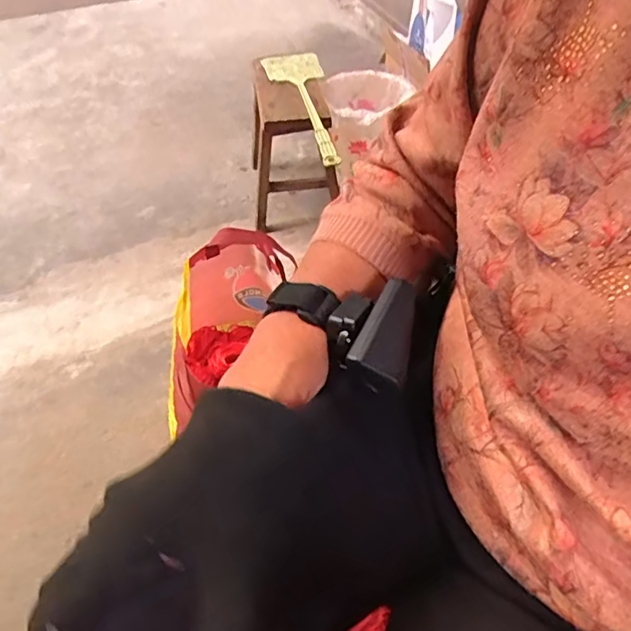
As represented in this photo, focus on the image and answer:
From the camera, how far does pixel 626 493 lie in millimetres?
242

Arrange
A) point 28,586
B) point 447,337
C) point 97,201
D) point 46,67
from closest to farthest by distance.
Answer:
point 447,337 < point 28,586 < point 97,201 < point 46,67

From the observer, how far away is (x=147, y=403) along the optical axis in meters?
0.96

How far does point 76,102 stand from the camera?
5.555 ft

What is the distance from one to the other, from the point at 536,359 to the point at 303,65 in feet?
3.69

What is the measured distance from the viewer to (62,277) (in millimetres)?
1224

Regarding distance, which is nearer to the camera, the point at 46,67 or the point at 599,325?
the point at 599,325

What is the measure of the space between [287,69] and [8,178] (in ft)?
2.76

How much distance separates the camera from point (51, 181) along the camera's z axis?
143.9 centimetres

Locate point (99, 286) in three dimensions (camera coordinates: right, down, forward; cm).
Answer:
(-47.8, -6.5, 120.1)

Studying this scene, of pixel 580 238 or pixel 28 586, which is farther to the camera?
pixel 28 586

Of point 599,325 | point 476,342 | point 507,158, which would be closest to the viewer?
point 599,325

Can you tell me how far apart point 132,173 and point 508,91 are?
136.6 centimetres

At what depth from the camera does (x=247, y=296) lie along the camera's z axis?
2.926 ft

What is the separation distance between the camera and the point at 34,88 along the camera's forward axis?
5.473ft

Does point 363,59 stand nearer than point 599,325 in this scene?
No

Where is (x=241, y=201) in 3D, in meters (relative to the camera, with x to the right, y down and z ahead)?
(-0.182, -0.283, 1.344)

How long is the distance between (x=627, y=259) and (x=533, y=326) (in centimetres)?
4.8

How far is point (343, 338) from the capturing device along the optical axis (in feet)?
1.01

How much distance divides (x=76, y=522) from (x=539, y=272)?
2.556 ft

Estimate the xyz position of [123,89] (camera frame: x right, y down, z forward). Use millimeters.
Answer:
(-589, -694, 1671)

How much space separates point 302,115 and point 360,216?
770 mm

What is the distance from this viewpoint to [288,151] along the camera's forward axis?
1437 mm
